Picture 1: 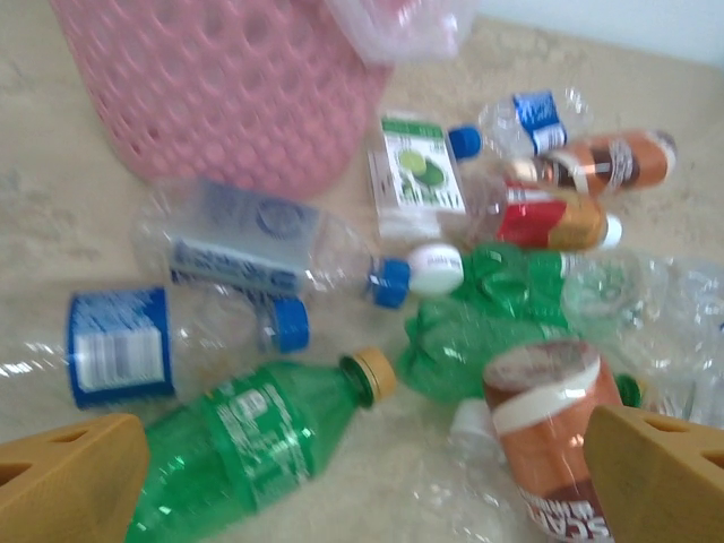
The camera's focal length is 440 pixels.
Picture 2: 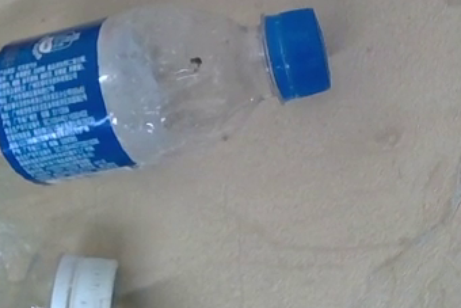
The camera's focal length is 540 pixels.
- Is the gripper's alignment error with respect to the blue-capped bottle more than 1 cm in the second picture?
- Yep
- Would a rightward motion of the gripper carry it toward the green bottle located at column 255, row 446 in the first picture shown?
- Nope
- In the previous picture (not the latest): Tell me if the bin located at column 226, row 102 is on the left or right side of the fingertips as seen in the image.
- Left
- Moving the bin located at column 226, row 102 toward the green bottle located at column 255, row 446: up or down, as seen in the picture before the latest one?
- Down
